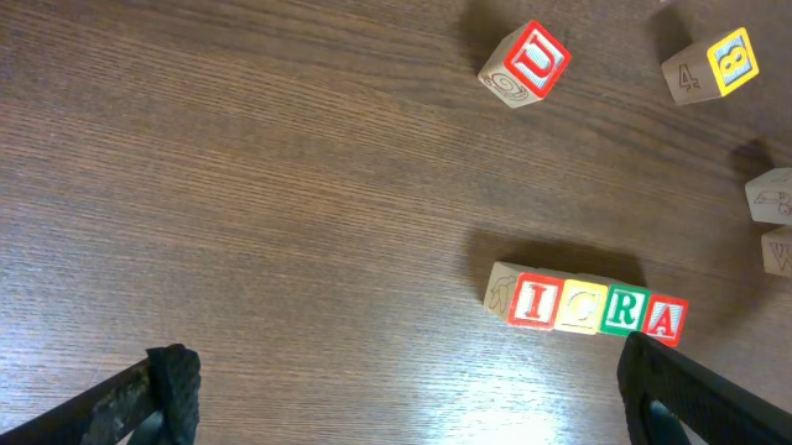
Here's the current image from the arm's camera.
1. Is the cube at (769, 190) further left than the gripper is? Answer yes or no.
No
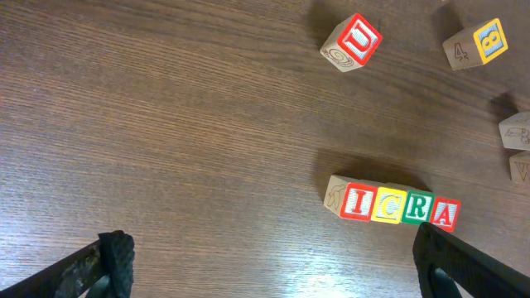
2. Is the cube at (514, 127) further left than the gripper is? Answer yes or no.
No
